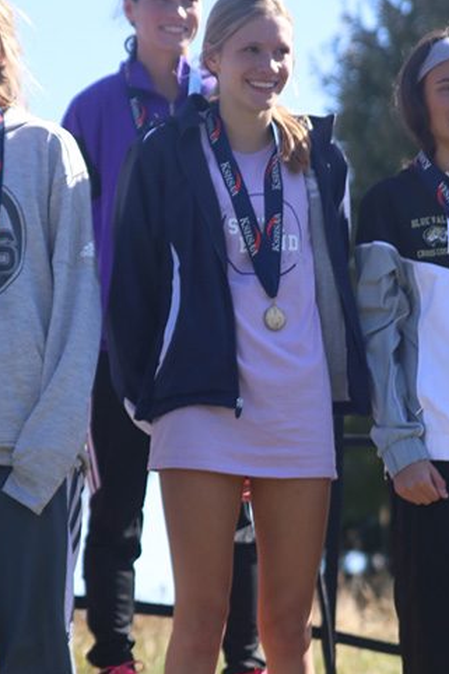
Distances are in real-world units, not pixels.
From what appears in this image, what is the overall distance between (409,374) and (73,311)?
0.88 meters

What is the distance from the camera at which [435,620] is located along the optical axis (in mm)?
9034

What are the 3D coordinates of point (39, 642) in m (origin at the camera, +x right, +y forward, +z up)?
(-0.42, 8.73, -0.70)

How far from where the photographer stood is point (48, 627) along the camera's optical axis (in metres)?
8.73

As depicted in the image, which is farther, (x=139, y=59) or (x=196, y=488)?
(x=139, y=59)

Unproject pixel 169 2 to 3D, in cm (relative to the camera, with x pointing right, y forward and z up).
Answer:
(-16, 1100, 97)

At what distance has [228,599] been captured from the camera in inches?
360

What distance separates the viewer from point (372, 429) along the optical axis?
29.7 feet

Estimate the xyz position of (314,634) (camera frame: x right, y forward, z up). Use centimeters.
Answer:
(27, 1145, -89)

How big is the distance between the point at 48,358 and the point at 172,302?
33 cm

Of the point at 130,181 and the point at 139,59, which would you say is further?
the point at 139,59

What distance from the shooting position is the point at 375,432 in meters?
9.08

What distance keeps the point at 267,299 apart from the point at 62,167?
0.60 metres

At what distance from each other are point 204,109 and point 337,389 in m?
0.81

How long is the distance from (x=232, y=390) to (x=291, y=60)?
3.50ft

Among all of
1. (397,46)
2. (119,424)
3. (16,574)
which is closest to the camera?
(16,574)

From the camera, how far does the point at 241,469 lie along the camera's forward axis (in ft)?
28.7

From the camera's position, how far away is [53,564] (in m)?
8.74

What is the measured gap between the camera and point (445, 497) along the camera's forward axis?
9.01 meters

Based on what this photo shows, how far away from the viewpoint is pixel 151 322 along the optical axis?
9097mm

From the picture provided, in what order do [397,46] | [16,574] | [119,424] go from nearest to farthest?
[16,574] < [119,424] < [397,46]

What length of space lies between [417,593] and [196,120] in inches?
51.2

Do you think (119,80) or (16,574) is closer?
(16,574)
